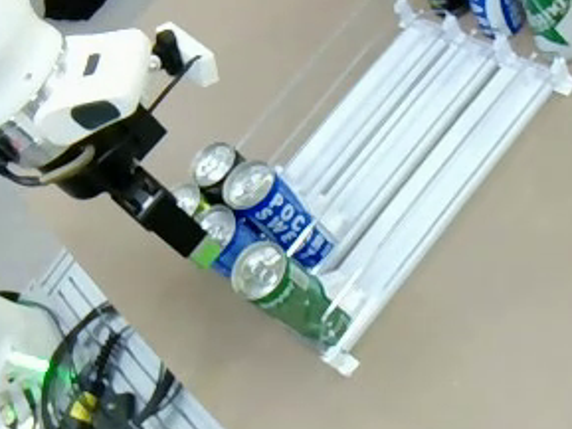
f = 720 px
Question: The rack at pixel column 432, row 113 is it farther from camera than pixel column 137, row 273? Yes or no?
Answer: no

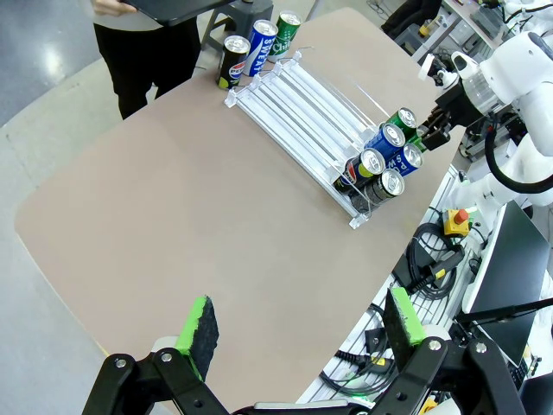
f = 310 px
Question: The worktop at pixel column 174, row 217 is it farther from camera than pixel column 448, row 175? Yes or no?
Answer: no

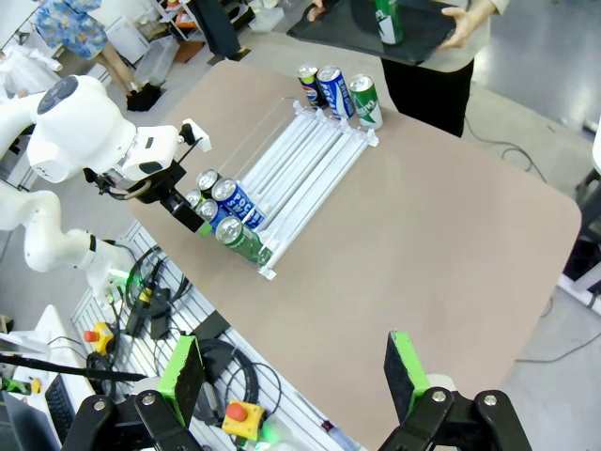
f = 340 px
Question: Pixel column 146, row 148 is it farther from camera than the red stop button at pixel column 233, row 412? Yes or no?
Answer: no

